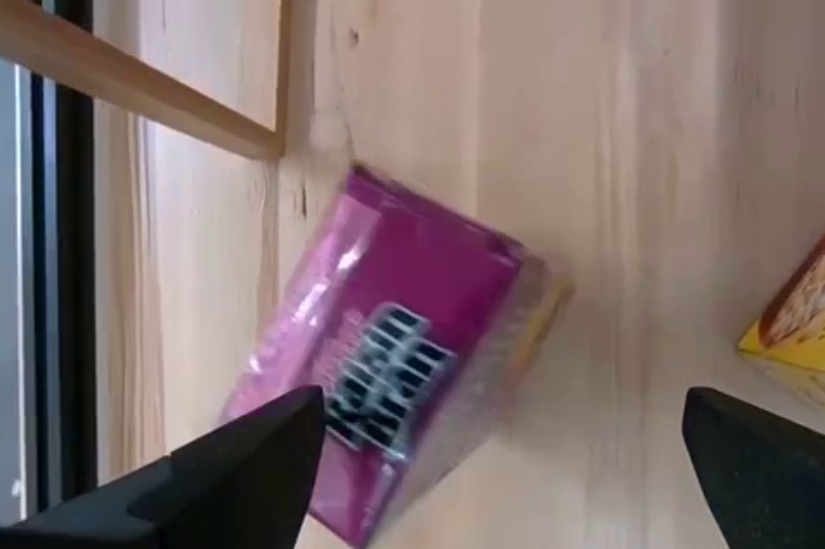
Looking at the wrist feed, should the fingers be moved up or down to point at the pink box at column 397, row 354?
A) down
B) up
B)
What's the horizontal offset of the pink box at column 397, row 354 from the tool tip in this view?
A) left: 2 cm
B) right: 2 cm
A)
